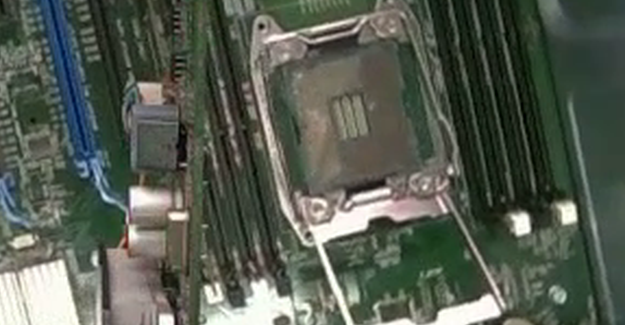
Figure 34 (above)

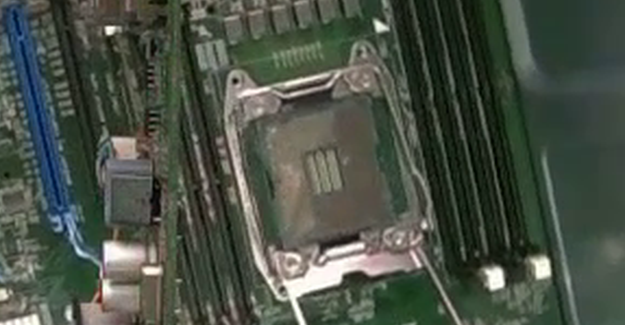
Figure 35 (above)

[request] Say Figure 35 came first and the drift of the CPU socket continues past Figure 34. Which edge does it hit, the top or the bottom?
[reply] The top
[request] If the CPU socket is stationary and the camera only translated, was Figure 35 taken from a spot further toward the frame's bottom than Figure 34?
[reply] No
